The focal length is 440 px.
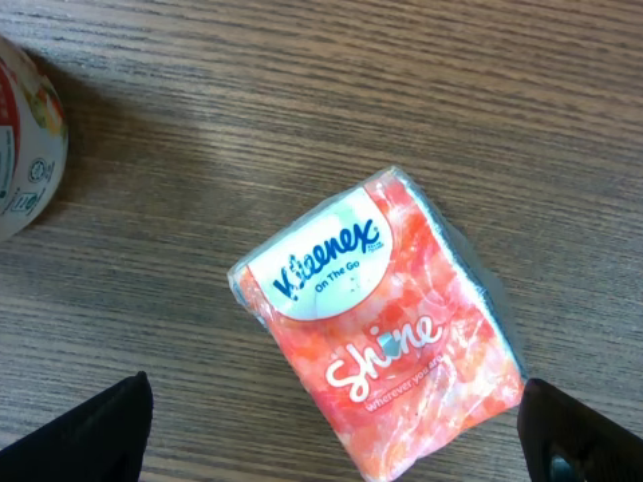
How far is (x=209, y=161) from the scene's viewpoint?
137mm

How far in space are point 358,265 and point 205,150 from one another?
6.3cm

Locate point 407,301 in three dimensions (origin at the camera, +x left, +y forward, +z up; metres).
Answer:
(-0.023, 0.113, -0.016)

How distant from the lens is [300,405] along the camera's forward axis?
143 mm

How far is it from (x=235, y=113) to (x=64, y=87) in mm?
53

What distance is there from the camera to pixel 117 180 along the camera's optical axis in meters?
0.138

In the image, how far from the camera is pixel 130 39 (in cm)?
13.4

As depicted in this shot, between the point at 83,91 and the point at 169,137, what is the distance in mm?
30

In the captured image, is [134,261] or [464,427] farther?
[134,261]

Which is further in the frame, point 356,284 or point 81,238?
point 81,238

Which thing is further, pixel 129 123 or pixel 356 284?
pixel 129 123

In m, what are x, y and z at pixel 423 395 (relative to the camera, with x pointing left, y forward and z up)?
(-0.027, 0.114, -0.041)

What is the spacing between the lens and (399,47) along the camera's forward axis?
5.23 inches

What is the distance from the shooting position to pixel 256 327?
0.141m

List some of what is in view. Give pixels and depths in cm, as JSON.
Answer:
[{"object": "orange Kleenex tissue pack", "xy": [378, 322], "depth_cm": 11.3}]

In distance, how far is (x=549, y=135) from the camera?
134 millimetres

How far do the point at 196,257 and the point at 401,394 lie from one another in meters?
0.075

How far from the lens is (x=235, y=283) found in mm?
115
